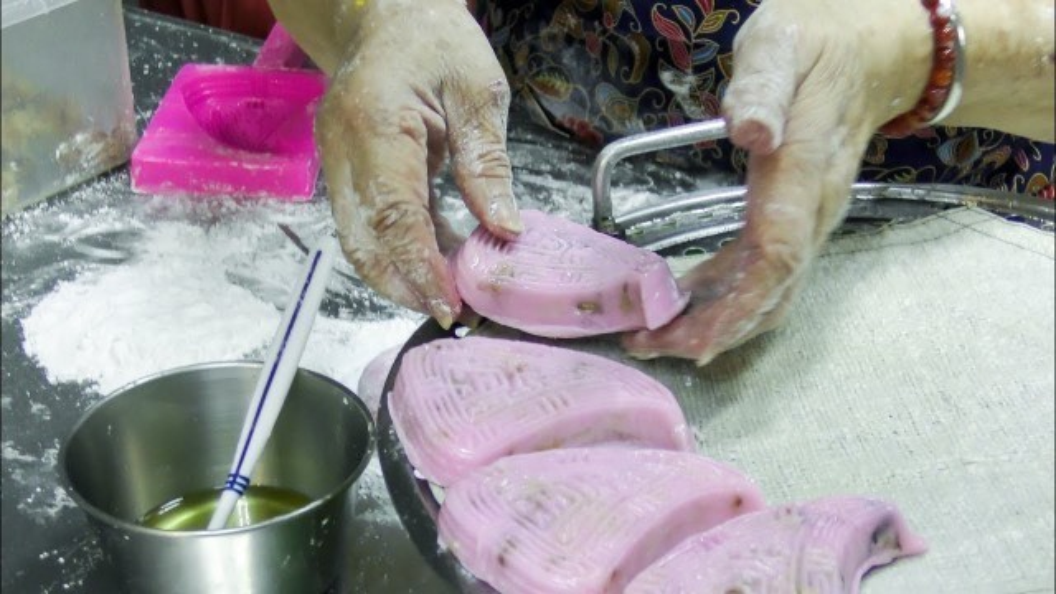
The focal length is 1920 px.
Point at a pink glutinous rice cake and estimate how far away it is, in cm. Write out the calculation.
Location: (522, 403)
Edge pixels: (390, 403), (680, 410)
Size in pixels = √((680 - 390)² + (410 - 403)²) = 290 px
True size ≈ 9.7 cm
Distance = focal length × true size / size in pixels = 1920 × 9.7 / 290 = 64.2 cm
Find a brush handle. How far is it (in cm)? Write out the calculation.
Location: (278, 377)
Edge pixels: (215, 528), (327, 238)
Size in pixels = √((327 - 215)² + (528 - 238)²) = 311 px
True size ≈ 10.2 cm
Distance = focal length × true size / size in pixels = 1920 × 10.2 / 311 = 63.0 cm
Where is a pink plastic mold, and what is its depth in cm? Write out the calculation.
Location: (235, 129)
Edge pixels: (132, 175), (324, 89)
Size in pixels = √((324 - 132)² + (175 - 89)²) = 210 px
True size ≈ 9.2 cm
Distance = focal length × true size / size in pixels = 1920 × 9.2 / 210 = 84.1 cm
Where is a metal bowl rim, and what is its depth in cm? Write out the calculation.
Location: (213, 532)
Edge pixels: (58, 469), (375, 446)
Size in pixels = √((375 - 58)² + (469 - 446)²) = 318 px
True size ≈ 9.7 cm
Distance = focal length × true size / size in pixels = 1920 × 9.7 / 318 = 58.6 cm
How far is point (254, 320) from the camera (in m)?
0.763
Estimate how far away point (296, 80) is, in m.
0.847
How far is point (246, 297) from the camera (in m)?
0.776
